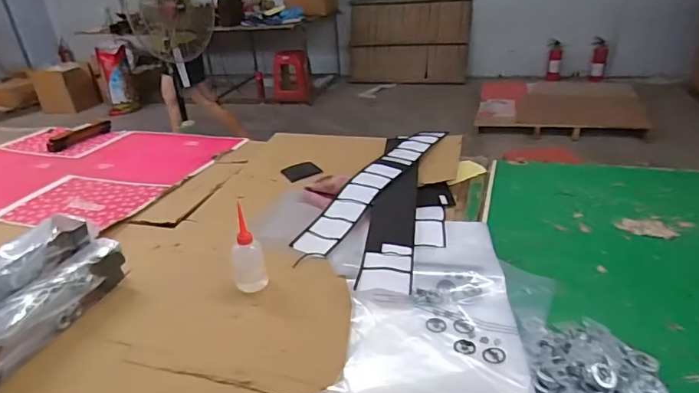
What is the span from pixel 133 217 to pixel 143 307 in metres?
0.333

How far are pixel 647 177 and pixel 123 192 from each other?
4.075 feet

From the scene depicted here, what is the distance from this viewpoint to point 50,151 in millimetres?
1501

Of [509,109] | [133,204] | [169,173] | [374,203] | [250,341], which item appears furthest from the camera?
[509,109]

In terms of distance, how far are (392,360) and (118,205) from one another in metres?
0.828

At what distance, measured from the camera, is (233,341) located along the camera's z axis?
76.8cm

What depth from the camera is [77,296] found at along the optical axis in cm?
79.2

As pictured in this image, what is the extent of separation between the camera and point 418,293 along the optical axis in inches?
32.68

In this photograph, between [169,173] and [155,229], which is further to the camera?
[169,173]

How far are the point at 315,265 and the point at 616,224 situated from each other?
62.7cm

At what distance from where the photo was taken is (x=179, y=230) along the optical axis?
3.405 feet

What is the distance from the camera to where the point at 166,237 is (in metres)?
1.011

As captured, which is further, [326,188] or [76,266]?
[326,188]

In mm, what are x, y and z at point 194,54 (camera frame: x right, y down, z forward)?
(-766, -691, 2327)

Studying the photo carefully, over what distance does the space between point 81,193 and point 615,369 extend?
125.0cm

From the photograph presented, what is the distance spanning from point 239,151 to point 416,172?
54.9cm

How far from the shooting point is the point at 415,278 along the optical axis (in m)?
0.853

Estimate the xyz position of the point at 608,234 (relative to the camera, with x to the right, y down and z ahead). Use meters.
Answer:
(0.502, 0.077, 0.939)

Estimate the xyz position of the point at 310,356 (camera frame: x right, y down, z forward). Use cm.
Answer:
(-6.3, 25.4, 73.1)

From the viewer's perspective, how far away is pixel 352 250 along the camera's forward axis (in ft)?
3.087

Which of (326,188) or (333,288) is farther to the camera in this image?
(326,188)

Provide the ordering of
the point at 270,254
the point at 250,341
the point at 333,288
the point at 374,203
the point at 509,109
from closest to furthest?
1. the point at 250,341
2. the point at 333,288
3. the point at 270,254
4. the point at 374,203
5. the point at 509,109

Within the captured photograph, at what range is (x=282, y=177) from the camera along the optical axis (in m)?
1.248
